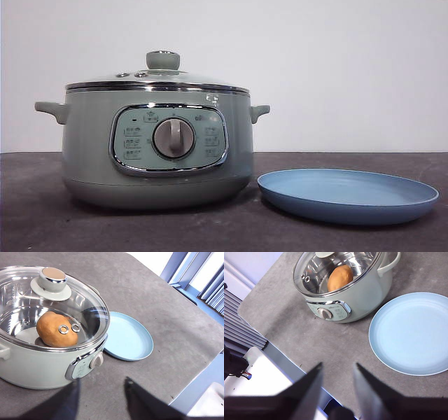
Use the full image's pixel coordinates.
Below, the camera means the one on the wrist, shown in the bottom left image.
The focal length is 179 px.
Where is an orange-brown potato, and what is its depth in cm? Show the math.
Location: (56, 329)
Endpoints: (41, 339), (70, 323)
Apparent size = sqrt((70 - 41)^2 + (339 - 323)^2) = 33 px
Actual size ≈ 6.5 cm
Depth = focal length * actual size / apparent size = 179 * 6.5 / 33 = 35.3 cm
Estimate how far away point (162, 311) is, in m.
0.76
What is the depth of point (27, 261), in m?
0.67
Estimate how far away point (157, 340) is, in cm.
60.9
